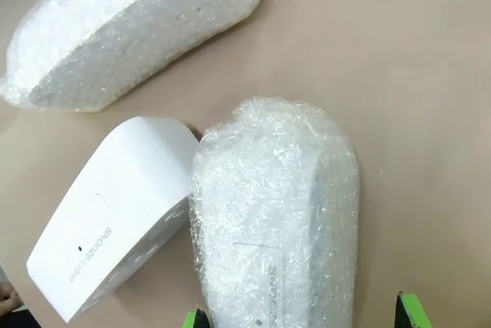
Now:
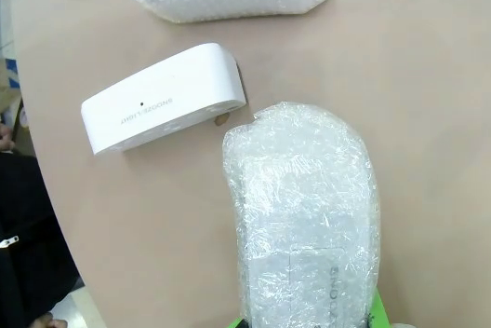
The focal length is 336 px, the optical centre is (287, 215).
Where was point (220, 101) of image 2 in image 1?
[176, 202]
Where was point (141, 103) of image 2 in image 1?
[79, 248]
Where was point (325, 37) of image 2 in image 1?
[294, 33]
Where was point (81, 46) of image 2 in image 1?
[20, 183]
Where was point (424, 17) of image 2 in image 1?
out of view
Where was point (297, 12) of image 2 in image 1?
[239, 19]
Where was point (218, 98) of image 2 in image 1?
[170, 200]
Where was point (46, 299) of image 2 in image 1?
out of view
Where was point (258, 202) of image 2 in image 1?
moved
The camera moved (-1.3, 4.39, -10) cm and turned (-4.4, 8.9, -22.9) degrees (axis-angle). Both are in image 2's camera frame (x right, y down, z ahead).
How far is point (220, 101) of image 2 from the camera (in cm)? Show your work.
In image 1: (176, 202)
Lens distortion: too large to triangulate
Depth ≈ 23.0 cm
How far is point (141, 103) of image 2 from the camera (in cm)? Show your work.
In image 1: (79, 248)
Lens distortion: too large to triangulate
Depth ≈ 23.0 cm
